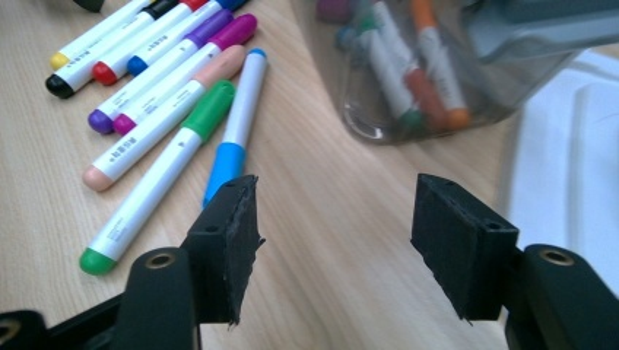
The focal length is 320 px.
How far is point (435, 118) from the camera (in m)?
0.188
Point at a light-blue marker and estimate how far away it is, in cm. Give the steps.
Position in the image: (227, 171)
Edge pixels: (226, 126), (249, 132)
Apparent span = sqrt((249 - 226)**2 + (132 - 126)**2) = 24 px
True span ~ 1.4 cm
Depth = focal length * true span / apparent span = 320 * 1.4 / 24 = 18.7 cm
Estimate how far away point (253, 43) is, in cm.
25.2
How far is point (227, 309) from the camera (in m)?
0.073
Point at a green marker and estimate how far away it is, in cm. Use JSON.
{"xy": [108, 245], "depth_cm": 15.2}
